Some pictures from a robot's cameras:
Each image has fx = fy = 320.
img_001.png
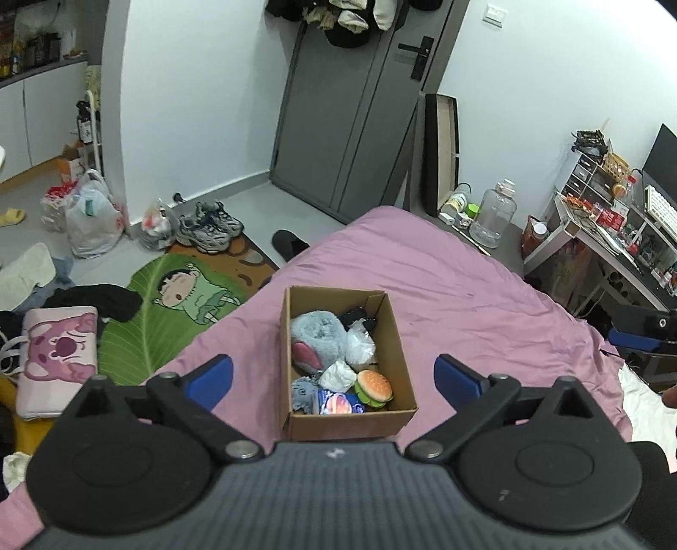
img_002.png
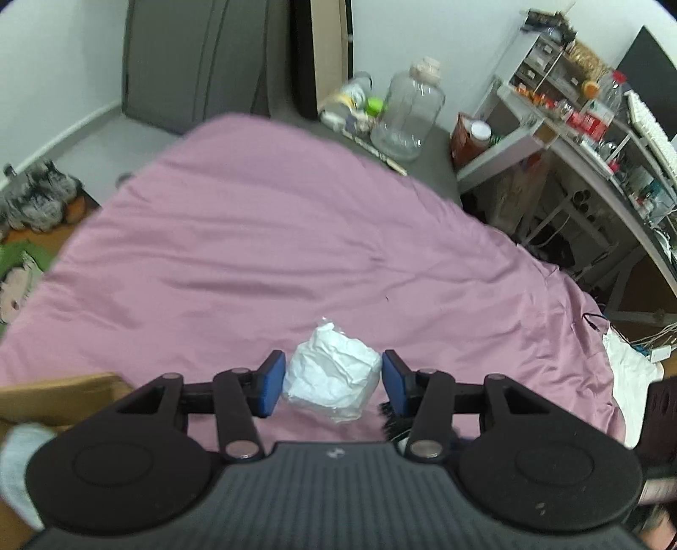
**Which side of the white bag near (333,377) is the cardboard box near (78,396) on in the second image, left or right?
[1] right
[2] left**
2

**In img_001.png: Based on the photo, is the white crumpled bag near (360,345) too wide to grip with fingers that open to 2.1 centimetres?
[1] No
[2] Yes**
2

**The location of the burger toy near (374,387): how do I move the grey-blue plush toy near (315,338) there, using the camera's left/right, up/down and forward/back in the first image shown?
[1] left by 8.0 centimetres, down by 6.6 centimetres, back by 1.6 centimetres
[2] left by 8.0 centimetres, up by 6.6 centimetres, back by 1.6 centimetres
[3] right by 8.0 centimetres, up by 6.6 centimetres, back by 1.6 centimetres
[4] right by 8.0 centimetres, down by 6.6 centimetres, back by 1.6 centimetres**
4

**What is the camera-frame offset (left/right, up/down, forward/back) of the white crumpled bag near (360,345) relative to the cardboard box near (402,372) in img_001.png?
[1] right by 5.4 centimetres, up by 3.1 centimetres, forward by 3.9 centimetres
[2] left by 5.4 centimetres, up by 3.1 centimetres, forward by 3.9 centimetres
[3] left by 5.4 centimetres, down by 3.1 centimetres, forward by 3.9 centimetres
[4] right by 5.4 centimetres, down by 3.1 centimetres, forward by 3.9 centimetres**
2

